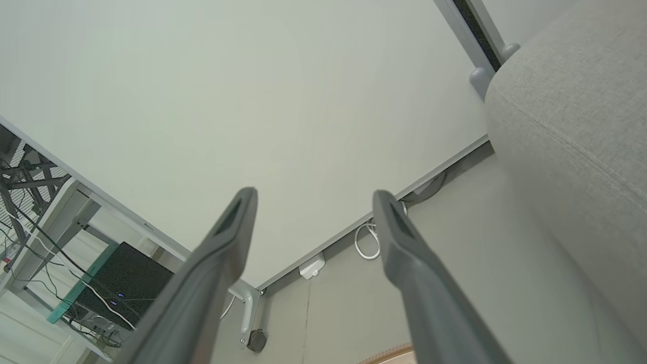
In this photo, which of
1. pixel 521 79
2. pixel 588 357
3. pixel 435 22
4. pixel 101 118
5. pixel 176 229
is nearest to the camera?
pixel 521 79

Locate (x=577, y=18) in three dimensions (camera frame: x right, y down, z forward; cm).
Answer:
(30.1, -19.4, 33.6)

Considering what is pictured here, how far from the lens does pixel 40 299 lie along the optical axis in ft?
4.471

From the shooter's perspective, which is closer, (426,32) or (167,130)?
(426,32)

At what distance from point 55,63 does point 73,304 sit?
54.96 inches

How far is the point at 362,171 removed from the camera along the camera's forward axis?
0.792 metres

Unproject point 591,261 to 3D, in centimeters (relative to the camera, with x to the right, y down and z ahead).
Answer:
(26.9, 8.0, 28.7)

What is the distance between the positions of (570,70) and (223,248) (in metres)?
0.378

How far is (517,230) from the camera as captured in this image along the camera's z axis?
60.1 cm

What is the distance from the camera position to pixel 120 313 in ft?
5.123

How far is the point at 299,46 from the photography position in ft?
2.062

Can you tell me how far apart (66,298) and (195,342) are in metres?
1.972

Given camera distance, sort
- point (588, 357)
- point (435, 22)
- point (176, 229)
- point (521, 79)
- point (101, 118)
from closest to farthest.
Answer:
point (521, 79) → point (588, 357) → point (435, 22) → point (101, 118) → point (176, 229)

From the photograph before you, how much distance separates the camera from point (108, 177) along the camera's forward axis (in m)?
0.798

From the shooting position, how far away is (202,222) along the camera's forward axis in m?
0.882

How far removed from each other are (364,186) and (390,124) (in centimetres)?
18.9

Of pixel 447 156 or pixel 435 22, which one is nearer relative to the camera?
pixel 435 22

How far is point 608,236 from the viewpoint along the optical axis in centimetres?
22.8

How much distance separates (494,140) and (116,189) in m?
0.941

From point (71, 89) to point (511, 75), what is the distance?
2.975ft

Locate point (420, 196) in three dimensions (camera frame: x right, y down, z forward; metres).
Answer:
(0.283, 0.042, 0.861)

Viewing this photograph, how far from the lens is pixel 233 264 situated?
0.083 m

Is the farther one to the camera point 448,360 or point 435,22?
point 435,22
